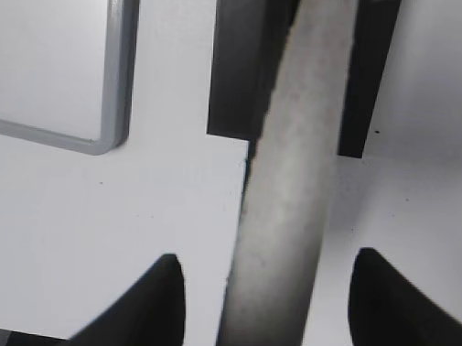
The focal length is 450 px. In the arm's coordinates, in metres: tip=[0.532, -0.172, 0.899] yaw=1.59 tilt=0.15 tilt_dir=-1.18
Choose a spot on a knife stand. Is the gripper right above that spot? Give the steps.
Knife stand: pixel (239, 56)
Spot straight below the gripper: (268, 288)
Error right in the image ≈ -0.027 m
Error up in the image ≈ 0.040 m
Image right, in the arm's axes = (cos(yaw), sin(yaw)) = (cos(1.59), sin(1.59)) = (-0.019, 1.000)
Image up, in the arm's axes = (-sin(yaw), cos(yaw)) = (-1.000, -0.019)
Move = error right × image right + error up × image up = -0.027 × (-0.019, 1.000) + 0.040 × (-1.000, -0.019) = (-0.039, -0.028) m
Target = tip + move = (0.532, -0.172) + (-0.039, -0.028) = (0.493, -0.200) m
Length of the move = √((-0.039)² + (-0.028)²) = 0.048 m
Lined up (within 0.02 m)? 0.048 ≥ 0.02, so no
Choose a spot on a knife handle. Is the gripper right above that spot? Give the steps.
Knife handle: pixel (284, 194)
Spot straight below the gripper: (268, 288)
Error right in the image ≈ 0.006 m
Error up in the image ≈ 0.041 m
Image right, in the arm's axes = (cos(yaw), sin(yaw)) = (cos(1.59), sin(1.59)) = (-0.019, 1.000)
Image up, in the arm's axes = (-sin(yaw), cos(yaw)) = (-1.000, -0.019)
Move = error right × image right + error up × image up = 0.006 × (-0.019, 1.000) + 0.041 × (-1.000, -0.019) = (-0.041, 0.005) m
Target = tip + move = (0.532, -0.172) + (-0.041, 0.005) = (0.491, -0.167) m
Length of the move = √((-0.041)² + 0.005²) = 0.041 m
Lined up (within 0.02 m)? 0.041 ≥ 0.02, so no
